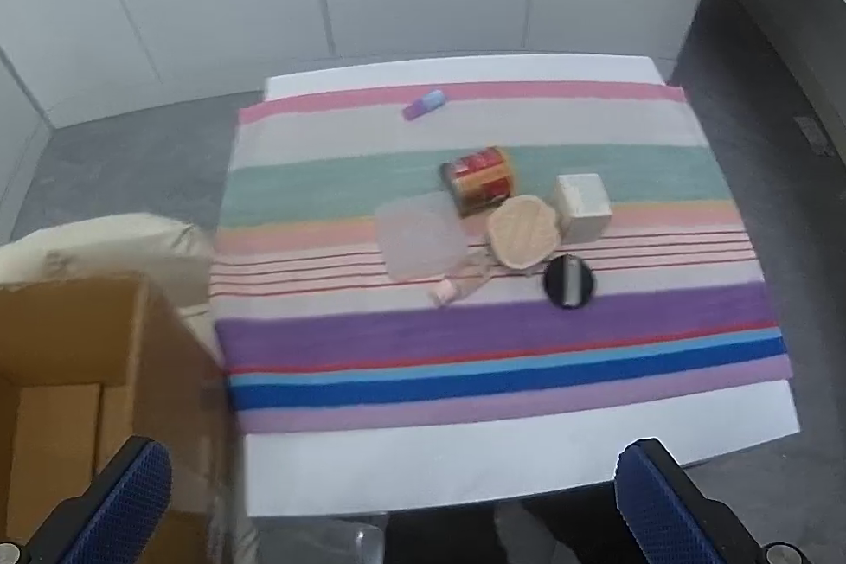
From where the picture was taken, the striped cloth is about 48.9 centimeters away.
Seen from the camera, of the white table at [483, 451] and the empty cardboard box at [33, 400] the further one is the empty cardboard box.
The span of the beige puff from edge to edge is 6.9 centimeters.
Of the purple tube at [424, 105] and the black round compact, the camera is farther from the purple tube.
